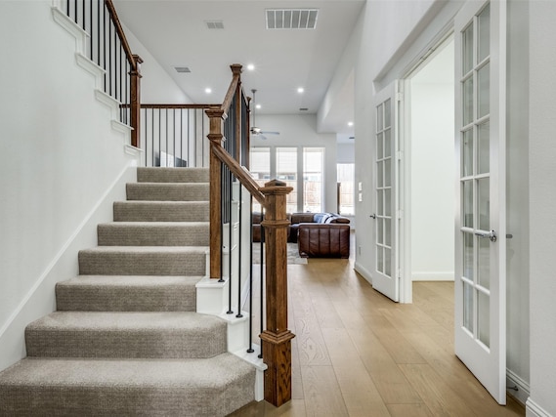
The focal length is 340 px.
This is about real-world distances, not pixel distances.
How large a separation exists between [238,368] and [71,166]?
191 centimetres

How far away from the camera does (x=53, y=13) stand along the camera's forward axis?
92.7 inches

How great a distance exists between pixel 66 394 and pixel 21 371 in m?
0.32

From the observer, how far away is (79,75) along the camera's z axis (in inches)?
107

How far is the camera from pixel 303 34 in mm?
5468

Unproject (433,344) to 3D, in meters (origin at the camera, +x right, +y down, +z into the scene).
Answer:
(1.14, 0.99, 2.51)

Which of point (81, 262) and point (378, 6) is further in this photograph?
point (378, 6)

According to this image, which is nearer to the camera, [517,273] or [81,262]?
[517,273]

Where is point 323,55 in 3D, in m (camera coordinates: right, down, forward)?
(0.83, -2.79, 6.25)

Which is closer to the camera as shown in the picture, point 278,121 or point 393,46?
point 393,46

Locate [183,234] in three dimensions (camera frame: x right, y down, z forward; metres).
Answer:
(-0.77, 0.21, 2.80)

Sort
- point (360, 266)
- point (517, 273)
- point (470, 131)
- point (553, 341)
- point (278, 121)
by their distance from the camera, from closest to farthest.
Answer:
point (553, 341), point (517, 273), point (470, 131), point (360, 266), point (278, 121)

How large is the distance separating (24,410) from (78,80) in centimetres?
226

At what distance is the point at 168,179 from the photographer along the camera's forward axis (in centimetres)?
374

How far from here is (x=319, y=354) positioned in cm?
233

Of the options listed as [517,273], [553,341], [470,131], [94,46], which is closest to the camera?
[553,341]

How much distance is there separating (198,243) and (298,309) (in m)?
1.19

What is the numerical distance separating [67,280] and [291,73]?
602 cm

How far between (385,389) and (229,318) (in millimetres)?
965

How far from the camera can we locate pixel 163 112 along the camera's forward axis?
6.94m

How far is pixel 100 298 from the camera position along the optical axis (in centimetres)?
224

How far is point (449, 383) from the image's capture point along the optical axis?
1.98 meters

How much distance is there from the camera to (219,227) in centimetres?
228
